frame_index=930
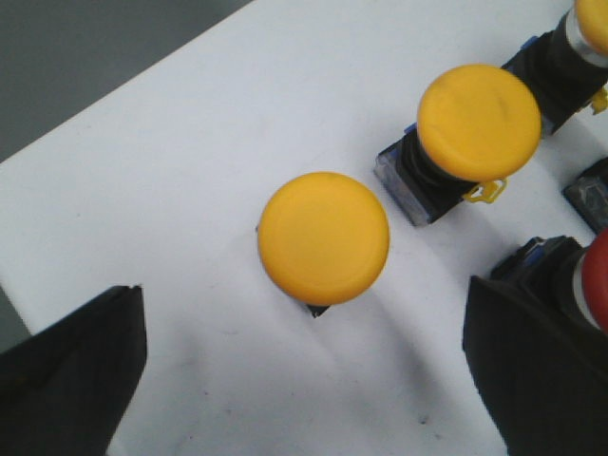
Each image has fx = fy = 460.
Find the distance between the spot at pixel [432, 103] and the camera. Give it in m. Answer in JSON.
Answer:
{"answer_m": 0.145}
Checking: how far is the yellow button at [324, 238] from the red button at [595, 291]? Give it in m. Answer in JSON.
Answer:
{"answer_m": 0.077}
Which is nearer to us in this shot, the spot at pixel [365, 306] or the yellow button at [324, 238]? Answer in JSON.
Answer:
{"answer": "yellow button at [324, 238]"}
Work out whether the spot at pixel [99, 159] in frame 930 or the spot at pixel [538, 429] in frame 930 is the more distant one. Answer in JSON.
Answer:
{"answer": "spot at pixel [99, 159] in frame 930"}
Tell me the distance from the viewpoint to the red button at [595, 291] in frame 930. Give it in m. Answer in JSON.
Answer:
{"answer_m": 0.131}
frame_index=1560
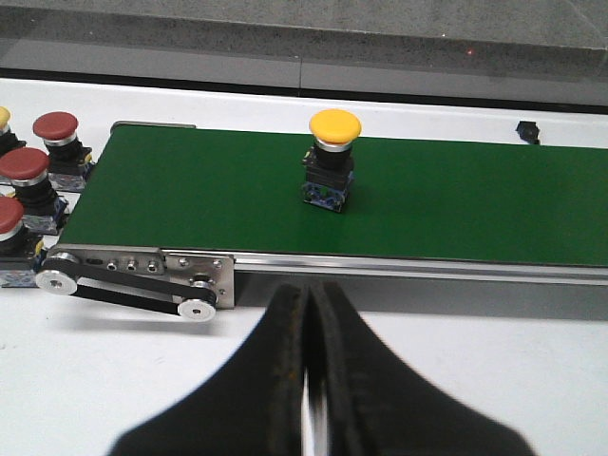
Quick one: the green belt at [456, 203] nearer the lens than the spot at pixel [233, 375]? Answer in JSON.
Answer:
{"answer": false}
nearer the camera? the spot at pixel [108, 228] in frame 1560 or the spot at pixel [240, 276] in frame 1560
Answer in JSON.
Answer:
{"answer": "spot at pixel [108, 228] in frame 1560"}
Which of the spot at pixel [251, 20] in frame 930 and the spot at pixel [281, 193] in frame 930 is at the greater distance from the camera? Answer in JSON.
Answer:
{"answer": "spot at pixel [251, 20] in frame 930"}
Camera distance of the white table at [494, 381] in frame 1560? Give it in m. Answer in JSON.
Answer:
{"answer_m": 0.356}
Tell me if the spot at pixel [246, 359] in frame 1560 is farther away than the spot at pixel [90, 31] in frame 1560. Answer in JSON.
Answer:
{"answer": false}
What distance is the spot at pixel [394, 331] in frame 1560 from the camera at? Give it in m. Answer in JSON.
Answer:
{"answer_m": 0.383}
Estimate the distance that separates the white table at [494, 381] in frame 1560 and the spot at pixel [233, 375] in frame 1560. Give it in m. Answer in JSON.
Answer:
{"answer_m": 0.339}
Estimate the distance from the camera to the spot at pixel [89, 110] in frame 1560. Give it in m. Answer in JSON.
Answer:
{"answer_m": 0.568}
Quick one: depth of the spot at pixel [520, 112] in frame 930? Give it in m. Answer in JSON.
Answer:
{"answer_m": 0.145}
